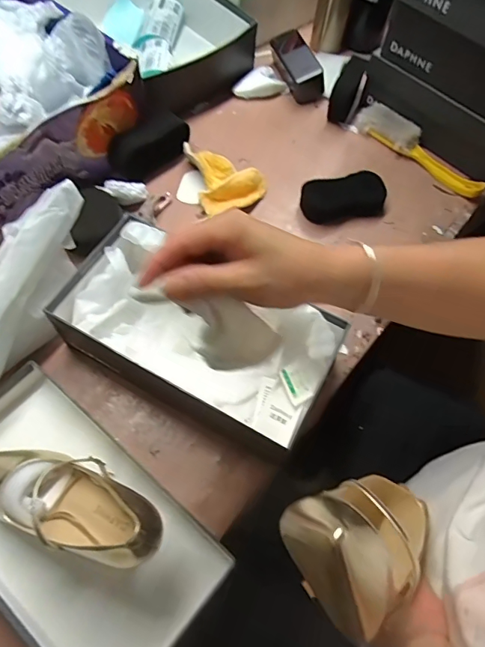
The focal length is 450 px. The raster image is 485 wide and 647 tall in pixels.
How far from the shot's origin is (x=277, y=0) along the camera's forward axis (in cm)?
81.1

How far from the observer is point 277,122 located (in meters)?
0.739

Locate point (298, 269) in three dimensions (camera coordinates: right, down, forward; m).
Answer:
(0.037, -0.037, 0.303)

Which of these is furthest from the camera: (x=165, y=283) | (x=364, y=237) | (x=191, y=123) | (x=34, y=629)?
(x=191, y=123)

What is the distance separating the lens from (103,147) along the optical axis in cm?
62.9

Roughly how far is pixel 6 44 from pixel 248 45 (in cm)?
37.3

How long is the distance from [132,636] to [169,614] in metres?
0.036

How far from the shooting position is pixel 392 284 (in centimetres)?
32.8

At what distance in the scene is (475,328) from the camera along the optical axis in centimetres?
37.0

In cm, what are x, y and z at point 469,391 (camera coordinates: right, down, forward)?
(50.0, 14.7, 100.7)

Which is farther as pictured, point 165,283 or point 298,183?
point 298,183

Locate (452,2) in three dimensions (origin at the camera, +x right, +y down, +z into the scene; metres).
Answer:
(0.266, -0.406, 0.555)

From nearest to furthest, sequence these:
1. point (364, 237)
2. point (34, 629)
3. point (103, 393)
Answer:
point (34, 629)
point (103, 393)
point (364, 237)

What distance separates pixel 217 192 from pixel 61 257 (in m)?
0.232

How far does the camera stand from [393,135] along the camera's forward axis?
71.5cm

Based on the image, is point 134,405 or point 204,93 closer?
point 134,405

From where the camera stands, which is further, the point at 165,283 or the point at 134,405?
the point at 134,405

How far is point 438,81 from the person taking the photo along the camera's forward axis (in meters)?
0.654

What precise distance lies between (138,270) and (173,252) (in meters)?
0.313

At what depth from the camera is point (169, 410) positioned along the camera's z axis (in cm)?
54.4

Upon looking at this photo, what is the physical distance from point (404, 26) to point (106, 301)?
56.8 cm

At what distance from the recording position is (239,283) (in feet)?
0.981

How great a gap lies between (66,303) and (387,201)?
47.2 cm
